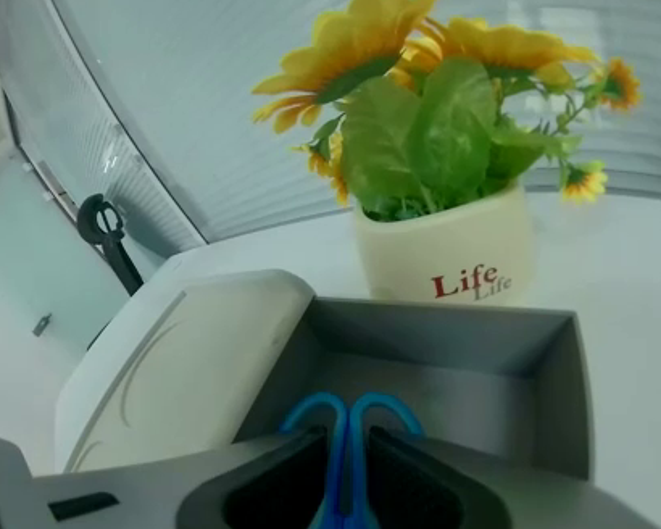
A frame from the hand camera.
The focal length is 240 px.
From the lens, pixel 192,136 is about 42.5 cm away.
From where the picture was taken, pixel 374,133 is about 9.9 cm away.
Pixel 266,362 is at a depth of 9.4 cm.
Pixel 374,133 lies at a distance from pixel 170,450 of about 16.2 cm.
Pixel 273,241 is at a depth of 41.0 cm.
